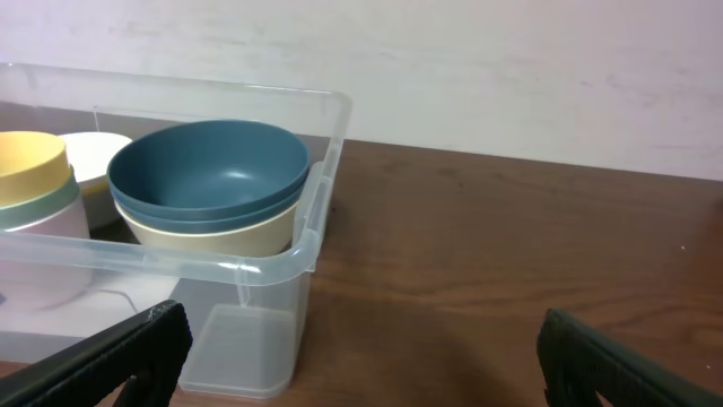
- pixel (427, 337) further from lens than pixel (285, 20)
A: No
B: Yes
- A: No
- At what distance from the camera does pixel (658, 106) appear?
A: 26.6 cm
B: 7.0 cm
C: 13.6 cm
D: 51.8 cm
- D: 51.8 cm
- How far from the camera would you say pixel (487, 106) is?
A: 55.1 cm
B: 165.3 cm
C: 286.3 cm
D: 95.5 cm
- A: 55.1 cm
